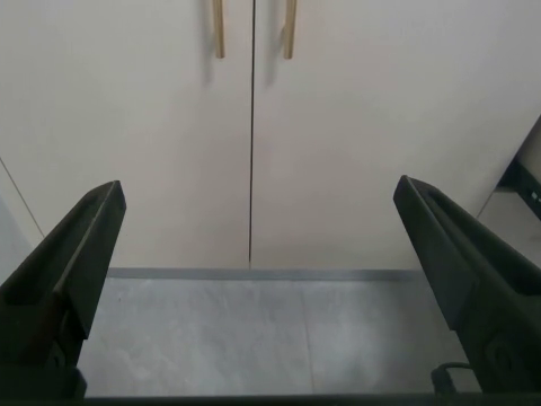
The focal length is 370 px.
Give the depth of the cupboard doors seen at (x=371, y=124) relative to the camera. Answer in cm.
About 52.4 cm.
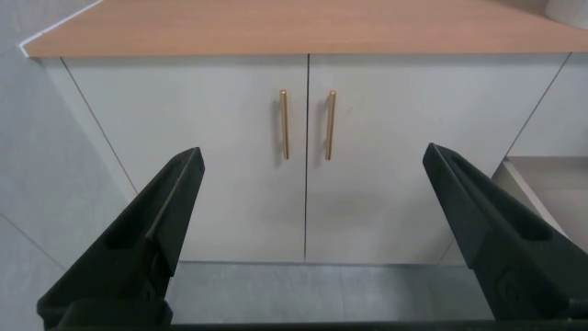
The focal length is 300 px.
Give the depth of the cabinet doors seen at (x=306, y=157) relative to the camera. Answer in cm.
About 59.3 cm.
